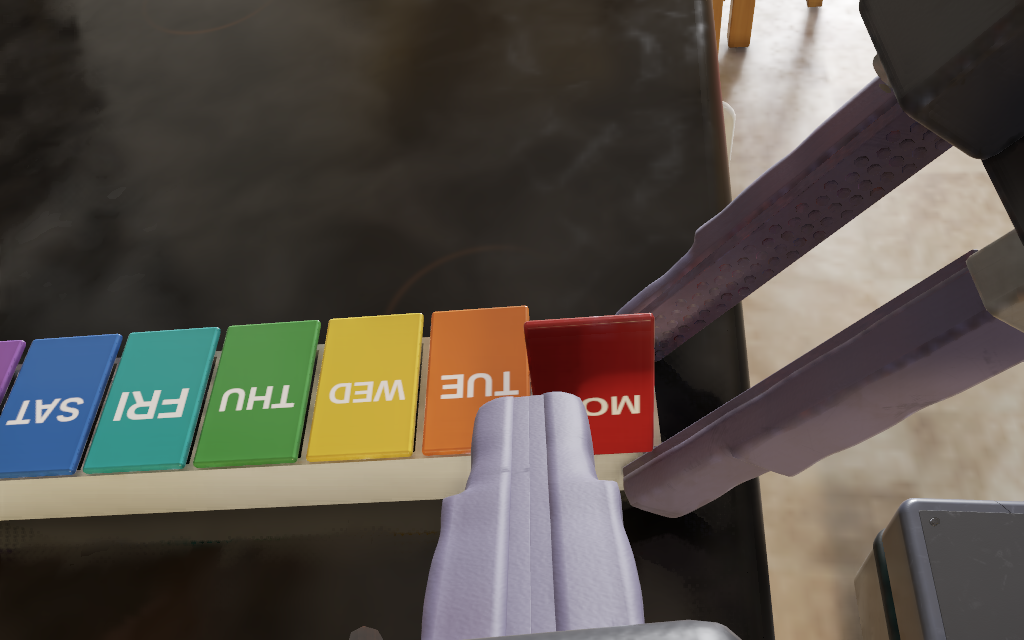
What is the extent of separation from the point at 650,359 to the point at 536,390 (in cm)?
2.7

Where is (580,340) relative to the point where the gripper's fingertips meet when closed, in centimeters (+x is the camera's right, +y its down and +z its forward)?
(1.0, -1.8, 0.9)

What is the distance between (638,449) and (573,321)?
4.5 centimetres

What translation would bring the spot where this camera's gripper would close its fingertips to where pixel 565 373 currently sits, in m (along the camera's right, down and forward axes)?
(0.008, -0.011, 0.016)

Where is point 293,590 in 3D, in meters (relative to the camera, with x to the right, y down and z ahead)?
(-0.057, 0.071, 0.217)

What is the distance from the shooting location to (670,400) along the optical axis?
0.239 metres

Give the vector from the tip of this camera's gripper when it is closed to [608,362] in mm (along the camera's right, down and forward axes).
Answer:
(17, -14, 13)

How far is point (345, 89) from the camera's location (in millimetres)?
345

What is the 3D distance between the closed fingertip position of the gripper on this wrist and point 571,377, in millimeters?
21

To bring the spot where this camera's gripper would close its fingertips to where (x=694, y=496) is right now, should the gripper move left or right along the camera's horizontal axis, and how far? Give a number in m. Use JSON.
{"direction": "right", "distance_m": 0.040}

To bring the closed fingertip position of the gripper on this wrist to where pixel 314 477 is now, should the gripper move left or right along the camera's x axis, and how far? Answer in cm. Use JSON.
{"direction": "left", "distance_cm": 5.6}

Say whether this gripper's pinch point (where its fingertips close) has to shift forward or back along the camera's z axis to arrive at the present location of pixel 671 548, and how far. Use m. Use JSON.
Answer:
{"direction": "forward", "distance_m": 0.045}

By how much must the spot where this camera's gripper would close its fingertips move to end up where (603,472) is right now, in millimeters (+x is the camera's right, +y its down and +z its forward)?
(20, 17, 48)

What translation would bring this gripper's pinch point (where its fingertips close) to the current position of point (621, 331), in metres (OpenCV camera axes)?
(0.019, -0.020, 0.007)

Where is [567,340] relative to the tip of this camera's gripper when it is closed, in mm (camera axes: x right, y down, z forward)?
(8, -18, 9)

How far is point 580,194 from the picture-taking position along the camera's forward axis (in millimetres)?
293

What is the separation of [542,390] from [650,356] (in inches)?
1.01

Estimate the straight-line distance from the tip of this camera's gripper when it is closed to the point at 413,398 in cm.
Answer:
5.8

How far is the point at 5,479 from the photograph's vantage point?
0.719 feet

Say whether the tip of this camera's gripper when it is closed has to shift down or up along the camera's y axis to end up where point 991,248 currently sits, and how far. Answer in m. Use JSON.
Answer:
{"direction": "up", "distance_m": 0.035}
